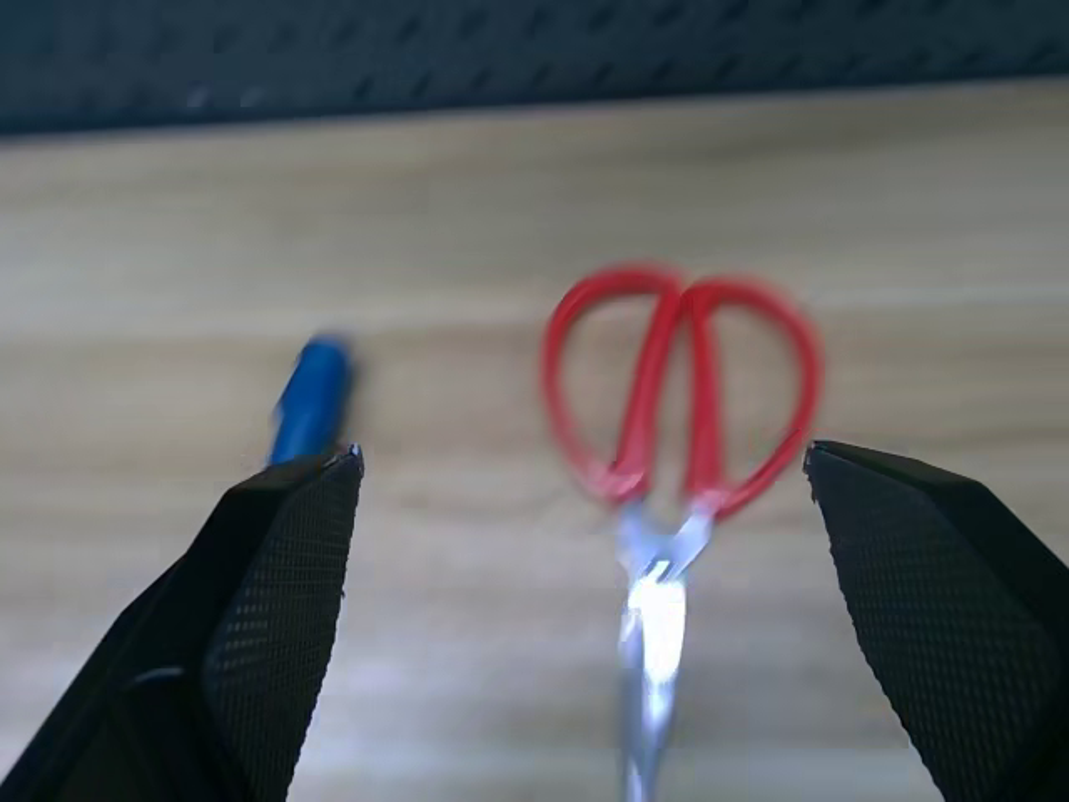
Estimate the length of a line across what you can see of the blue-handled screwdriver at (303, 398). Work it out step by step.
Actual span ~ 2.3 cm
Endpoints: (280, 394), (346, 408)
Span in pixels = sqrt((346 - 280)**2 + (408 - 394)**2) = 67 px
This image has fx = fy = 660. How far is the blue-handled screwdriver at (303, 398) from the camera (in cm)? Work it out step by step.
Distance from the camera = focal length * actual span / span in pixels = 660 * 2.3 / 67 = 22.7 cm
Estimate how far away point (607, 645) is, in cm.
19.2
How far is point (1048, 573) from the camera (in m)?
0.063
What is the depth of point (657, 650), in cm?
19.0
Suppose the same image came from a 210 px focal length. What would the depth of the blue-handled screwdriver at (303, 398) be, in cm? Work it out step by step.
Distance from the camera = focal length * actual span / span in pixels = 210 * 2.3 / 67 = 7.2 cm
